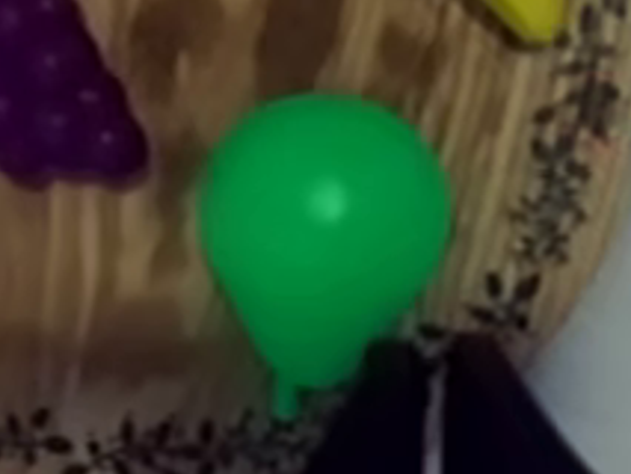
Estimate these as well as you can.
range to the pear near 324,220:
12 in
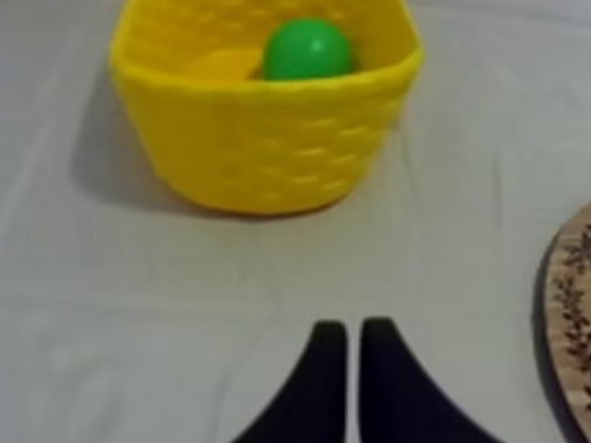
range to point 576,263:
16 in
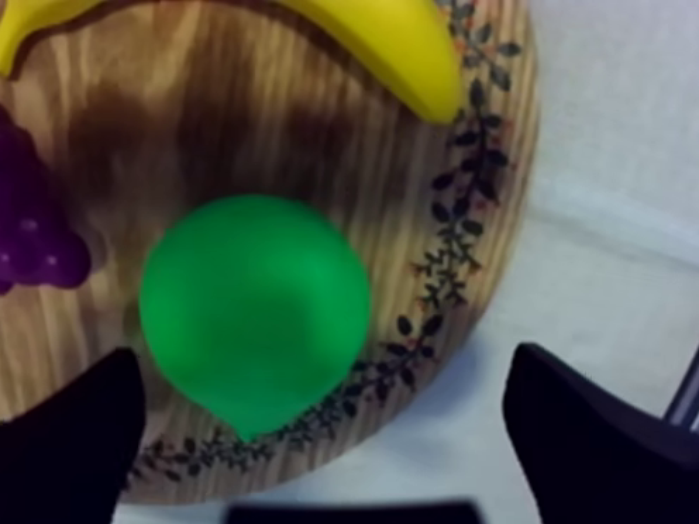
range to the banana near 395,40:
6 in
